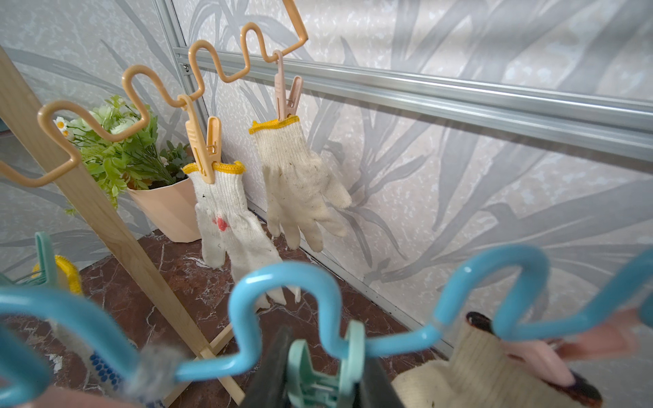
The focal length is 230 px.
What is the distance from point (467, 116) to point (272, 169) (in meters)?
0.226

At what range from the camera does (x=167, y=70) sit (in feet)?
1.980

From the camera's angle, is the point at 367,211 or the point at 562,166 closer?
the point at 562,166

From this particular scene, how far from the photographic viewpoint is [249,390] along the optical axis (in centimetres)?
6.2

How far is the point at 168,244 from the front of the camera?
2.047 ft

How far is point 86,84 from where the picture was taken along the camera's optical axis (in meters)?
0.511

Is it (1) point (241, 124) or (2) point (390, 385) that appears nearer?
(2) point (390, 385)

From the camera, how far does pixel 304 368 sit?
71mm

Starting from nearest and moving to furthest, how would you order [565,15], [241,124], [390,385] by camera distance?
[390,385] → [565,15] → [241,124]

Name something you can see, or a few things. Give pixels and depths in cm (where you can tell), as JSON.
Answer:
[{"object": "orange hanger", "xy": [218, 63]}, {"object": "pink clip", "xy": [536, 357]}, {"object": "mint green clip", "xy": [306, 385], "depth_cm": 7.0}]

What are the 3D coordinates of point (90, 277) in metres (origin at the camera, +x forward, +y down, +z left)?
(0.555, 0.163, 0.553)

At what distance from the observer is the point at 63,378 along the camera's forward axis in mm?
399

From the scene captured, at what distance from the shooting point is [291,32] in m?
0.361

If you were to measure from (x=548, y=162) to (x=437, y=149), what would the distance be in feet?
0.340

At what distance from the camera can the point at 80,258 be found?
24.29 inches

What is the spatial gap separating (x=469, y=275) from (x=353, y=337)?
0.040 meters

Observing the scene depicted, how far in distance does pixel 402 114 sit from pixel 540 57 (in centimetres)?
13.3

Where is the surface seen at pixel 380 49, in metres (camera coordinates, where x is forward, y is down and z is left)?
(0.284, -0.179, -0.077)
